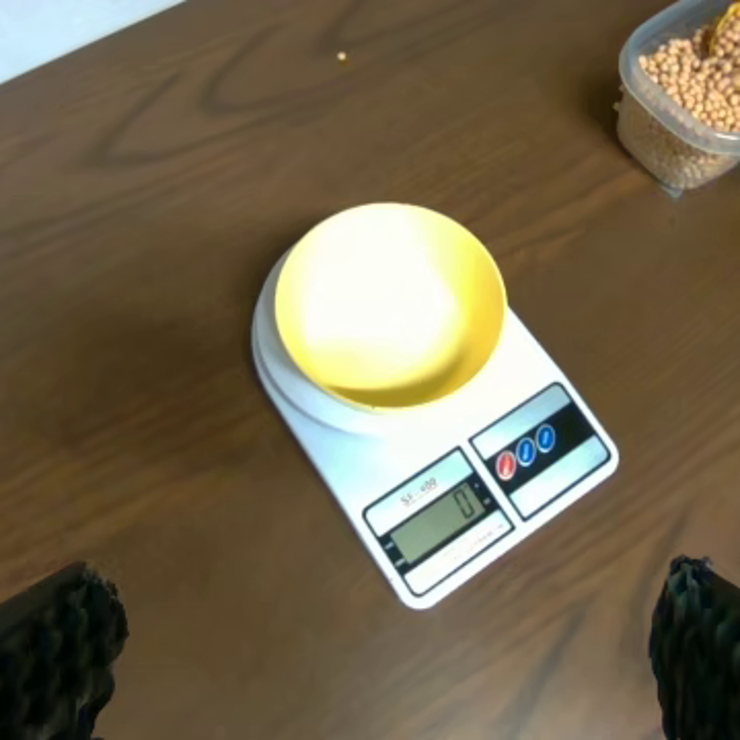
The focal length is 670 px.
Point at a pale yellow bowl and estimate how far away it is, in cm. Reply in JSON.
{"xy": [391, 294], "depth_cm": 39.4}
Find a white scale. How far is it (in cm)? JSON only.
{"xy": [455, 473], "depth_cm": 37.6}
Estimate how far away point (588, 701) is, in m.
0.352
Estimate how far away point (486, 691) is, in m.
0.352
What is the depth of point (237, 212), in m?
0.461
